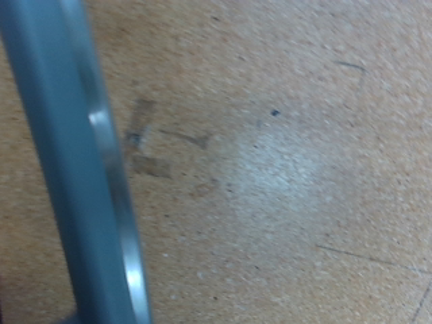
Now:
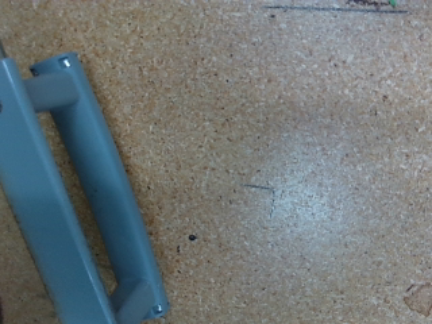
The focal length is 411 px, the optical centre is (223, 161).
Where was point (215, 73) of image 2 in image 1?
out of view
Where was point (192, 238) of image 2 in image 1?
[274, 113]
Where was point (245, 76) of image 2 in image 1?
out of view
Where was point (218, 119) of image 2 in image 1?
out of view
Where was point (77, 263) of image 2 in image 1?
moved
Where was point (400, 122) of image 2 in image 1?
out of view
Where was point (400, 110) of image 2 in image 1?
out of view
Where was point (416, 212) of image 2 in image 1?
out of view
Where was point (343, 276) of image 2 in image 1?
[413, 159]
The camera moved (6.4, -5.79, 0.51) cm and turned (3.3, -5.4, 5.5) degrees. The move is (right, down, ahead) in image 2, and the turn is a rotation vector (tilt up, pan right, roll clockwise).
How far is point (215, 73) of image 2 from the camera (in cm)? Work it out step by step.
Match in image 1: out of view, so can't triangulate
Depth by eye ≈ 19.5 cm
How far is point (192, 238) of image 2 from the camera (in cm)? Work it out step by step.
Match in image 1: (274, 113)
Lens distortion: small
Without the rotation = (274, 113) rotated by (-3.3, 5.4, -5.5) degrees = (310, 130)
Disparity in x = 310 - 192 = 118 px
Pixels from centre = 310 - 223 = 87 px
Depth = (focal length · move right - pixels from centre · move ahead) / disparity = (411 · 6.4 - 87 · 0.51) / 118 = (2630.4 - 44.37) / 118 = 2586.03 / 118 = 21.9 cm
